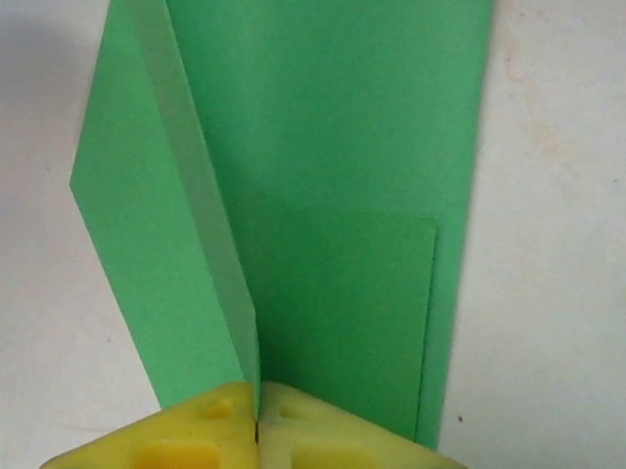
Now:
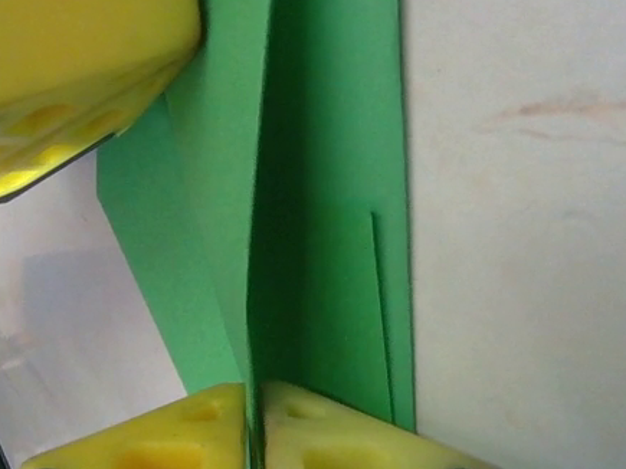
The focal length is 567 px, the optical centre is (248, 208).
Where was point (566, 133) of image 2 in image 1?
out of view
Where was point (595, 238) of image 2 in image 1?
out of view
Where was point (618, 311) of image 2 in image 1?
out of view
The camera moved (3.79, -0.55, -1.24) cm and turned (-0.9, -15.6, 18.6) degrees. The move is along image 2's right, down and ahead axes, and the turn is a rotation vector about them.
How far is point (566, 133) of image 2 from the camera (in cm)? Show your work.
Match in image 1: out of view, so can't triangulate
Estimated depth ~ 6.0 cm
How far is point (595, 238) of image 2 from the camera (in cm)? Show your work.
Match in image 1: out of view, so can't triangulate
Estimated depth ~ 5.8 cm
